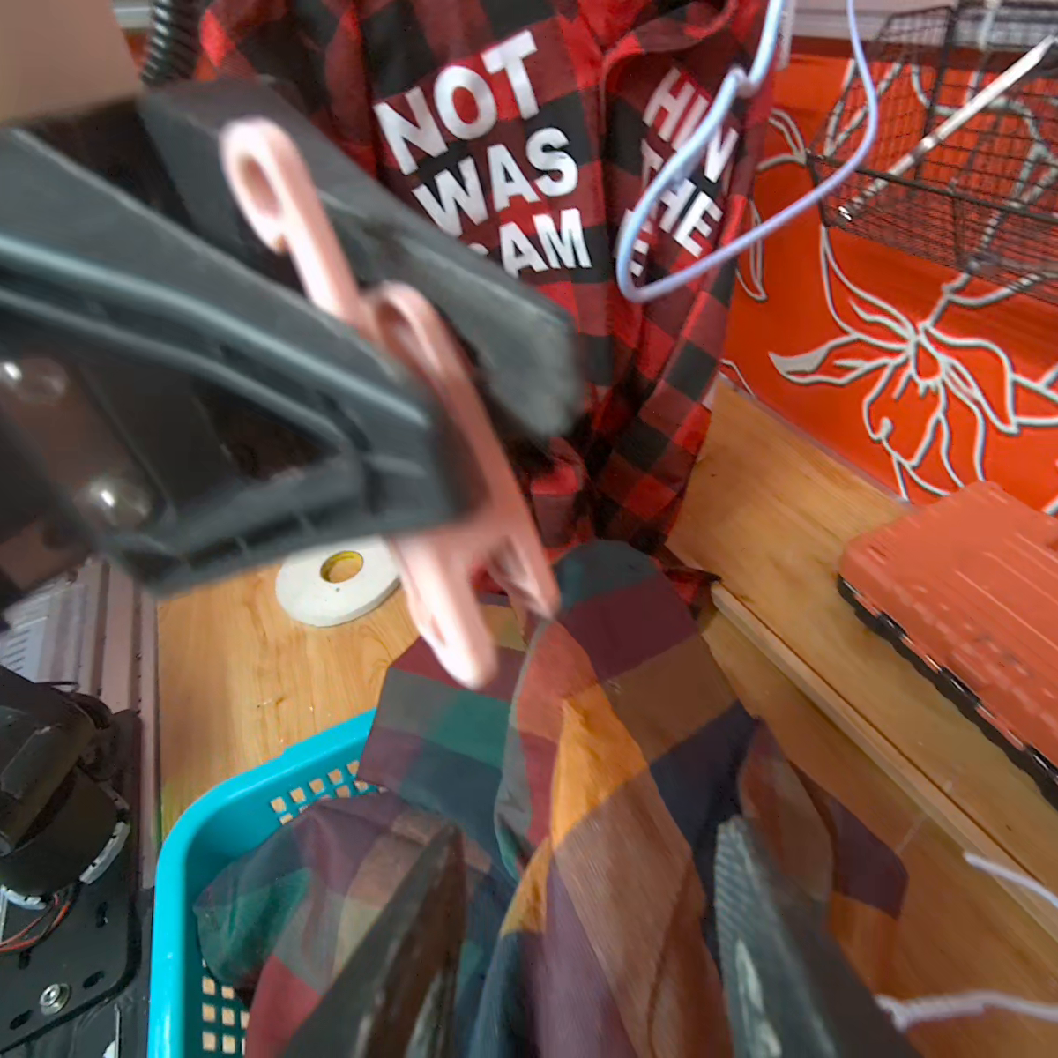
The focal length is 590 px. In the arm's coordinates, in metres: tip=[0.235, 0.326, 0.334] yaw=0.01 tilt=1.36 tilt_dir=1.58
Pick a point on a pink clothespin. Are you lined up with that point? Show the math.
Pink clothespin: pixel (493, 541)
Spot straight below the gripper: (603, 1048)
Gap right in the image ~ -0.017 m
Gap up in the image ~ 0.028 m
Image right, in the arm's axes = (cos(yaw), sin(yaw)) = (cos(0.01), sin(0.01)) = (1.000, 0.010)
Image up, in the arm's axes = (-sin(yaw), cos(yaw)) = (-0.010, 1.000)
Move = gap right * image right + gap up * image up = -0.017 * (1.000, 0.010) + 0.028 * (-0.010, 1.000) = (-0.017, 0.028) m
Target = tip + move = (0.235, 0.326) + (-0.017, 0.028) = (0.218, 0.354) m
Length of the move = sqrt((-0.017)**2 + 0.028**2) = 0.033 m
Lined up (within 0.02 m)? 0.033 >= 0.02, so no
